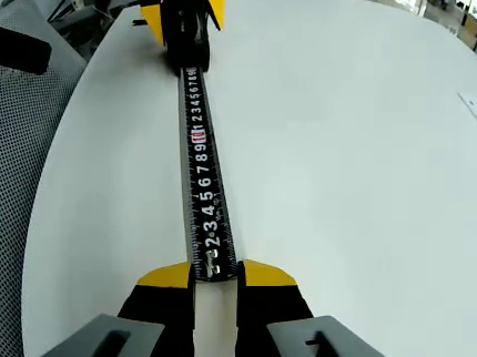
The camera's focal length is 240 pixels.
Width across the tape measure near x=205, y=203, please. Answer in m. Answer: 0.024 m
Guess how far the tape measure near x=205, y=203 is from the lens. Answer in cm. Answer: Around 14.2 cm.
